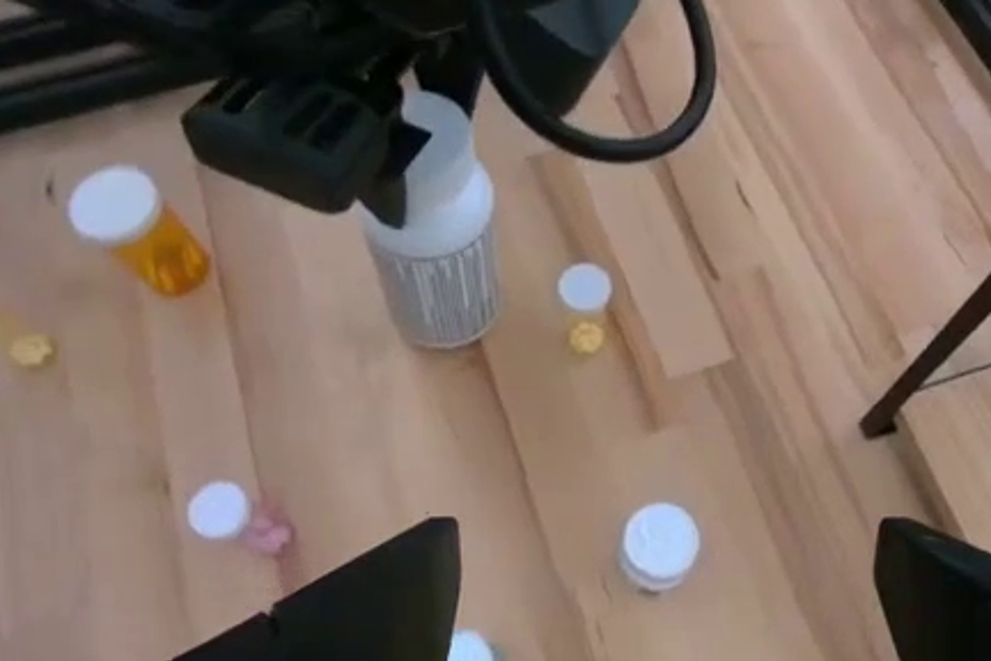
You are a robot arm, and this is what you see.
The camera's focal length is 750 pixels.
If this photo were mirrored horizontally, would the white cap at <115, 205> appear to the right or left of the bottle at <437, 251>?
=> right
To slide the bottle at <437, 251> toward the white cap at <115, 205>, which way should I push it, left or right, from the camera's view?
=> left
